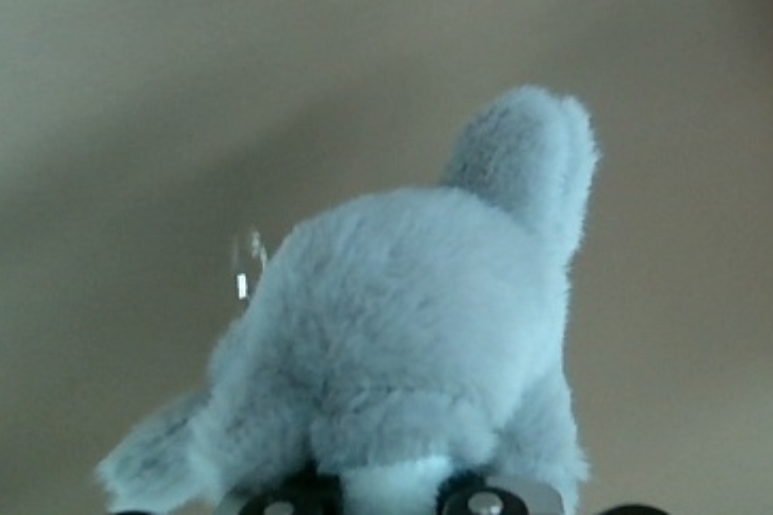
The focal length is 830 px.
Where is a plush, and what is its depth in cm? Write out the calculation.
Pixel: (391, 357)
Endpoints: (278, 250), (577, 495)
Span in pixels = sqrt((577 - 278)**2 + (495 - 250)**2) = 387 px
True span ~ 6.3 cm
Distance = focal length * true span / span in pixels = 830 * 6.3 / 387 = 13.5 cm
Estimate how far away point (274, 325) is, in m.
0.131
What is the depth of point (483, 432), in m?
0.123
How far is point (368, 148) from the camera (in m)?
0.385
